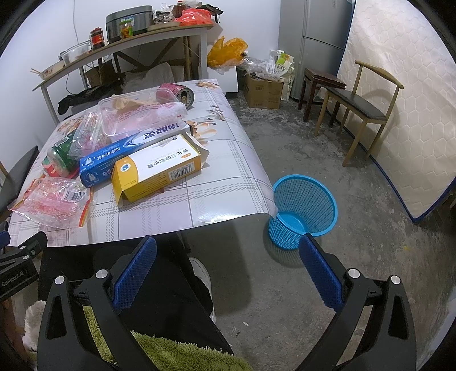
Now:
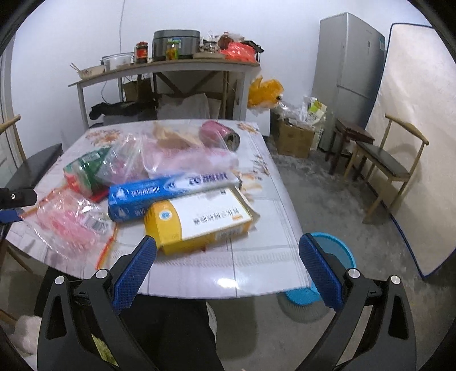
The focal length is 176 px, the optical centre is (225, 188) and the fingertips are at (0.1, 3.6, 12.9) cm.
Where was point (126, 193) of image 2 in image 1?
[93, 159]
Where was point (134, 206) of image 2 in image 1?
[101, 168]
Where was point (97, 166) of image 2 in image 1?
[67, 146]
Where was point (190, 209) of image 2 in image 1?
[145, 157]
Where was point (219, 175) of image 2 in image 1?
[171, 126]
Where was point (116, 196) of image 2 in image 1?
[85, 164]
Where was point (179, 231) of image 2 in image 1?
[136, 177]
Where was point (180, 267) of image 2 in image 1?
[142, 209]
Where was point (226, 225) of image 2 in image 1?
[176, 163]
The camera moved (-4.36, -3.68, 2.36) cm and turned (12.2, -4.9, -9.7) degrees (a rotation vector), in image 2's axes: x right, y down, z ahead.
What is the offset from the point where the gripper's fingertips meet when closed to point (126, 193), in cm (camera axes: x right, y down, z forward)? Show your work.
In image 1: (93, 159)
Lens distortion: too large to triangulate
Depth by eye ≈ 21.9 cm
Right of the camera ≈ -13.9 cm
Down from the camera ≈ 0.7 cm
From the fingertips = (right, down, depth) − fingertips = (-13.9, 0.7, 21.9) − (0.1, 3.6, 12.9) = (-14.0, -2.9, 9.0) cm
Between the fingers? no
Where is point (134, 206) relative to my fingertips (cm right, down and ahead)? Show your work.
In image 1: (101, 168)
Lens distortion: too large to triangulate
Depth by eye ≈ 21.5 cm
Right of the camera ≈ -12.4 cm
Down from the camera ≈ 2.4 cm
From the fingertips = (right, down, depth) − fingertips = (-12.4, 2.4, 21.5) − (0.1, 3.6, 12.9) = (-12.5, -1.2, 8.6) cm
Between the fingers? no
